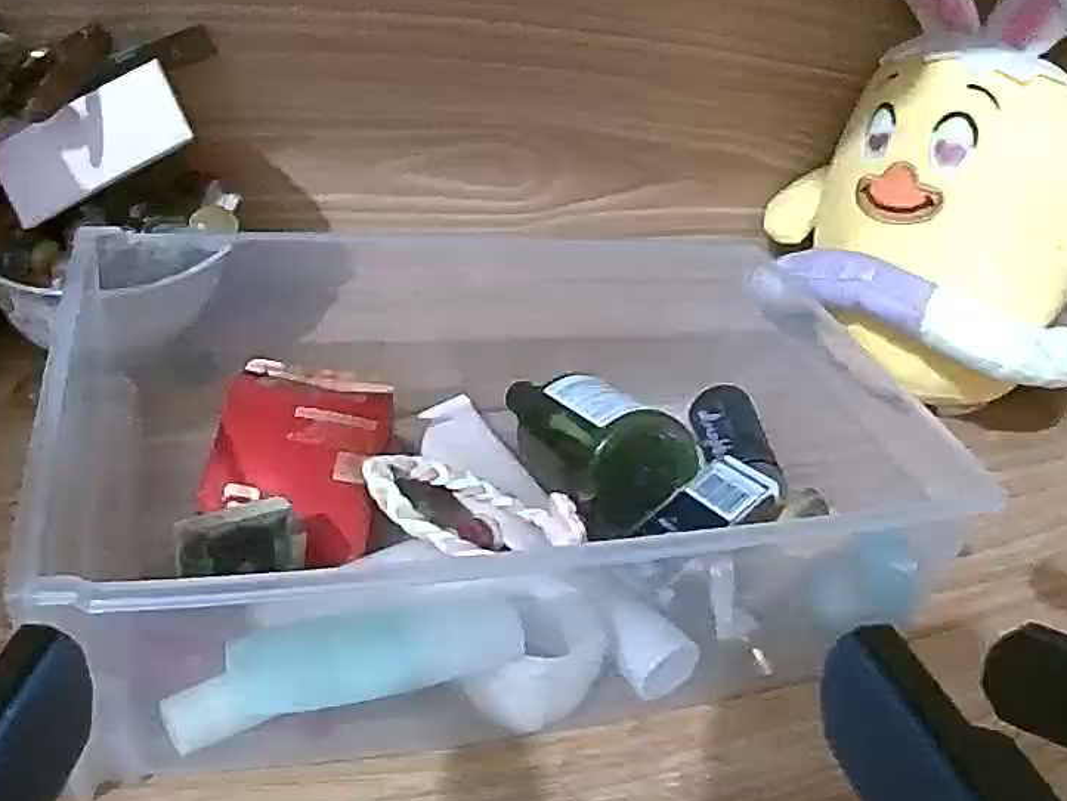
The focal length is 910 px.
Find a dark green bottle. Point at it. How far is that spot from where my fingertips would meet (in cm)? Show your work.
Where the fingertips would meet: at (456, 617), depth ~ 13.1 cm
Dark green bottle: at (602, 447), depth ~ 26.6 cm
Forward = object depth - fingertip depth = 26.6 - 13.1 = 13.5 cm
Right of the fingertips ~ 4.3 cm
Down from the fingertips ~ -1.5 cm
Total distance = sqrt(forward**2 + right**2 + down**2) = sqrt(13.5**2 + 4.3**2 + (-1.5)**2) = 14.2 cm
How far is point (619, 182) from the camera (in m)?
0.451
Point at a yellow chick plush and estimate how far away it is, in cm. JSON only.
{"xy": [955, 220], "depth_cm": 34.5}
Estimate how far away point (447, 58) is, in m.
0.395
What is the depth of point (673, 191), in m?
0.461
